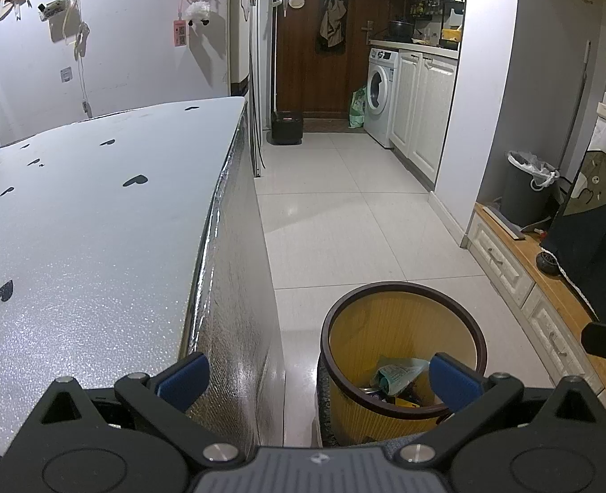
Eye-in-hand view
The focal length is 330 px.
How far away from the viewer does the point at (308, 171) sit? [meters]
around 2.23 meters
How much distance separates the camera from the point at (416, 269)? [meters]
around 1.40 meters
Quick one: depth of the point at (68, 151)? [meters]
around 0.44 meters
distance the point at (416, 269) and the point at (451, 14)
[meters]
around 2.23 meters
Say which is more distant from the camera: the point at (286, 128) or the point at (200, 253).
the point at (286, 128)
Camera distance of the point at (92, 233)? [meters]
around 0.23 meters
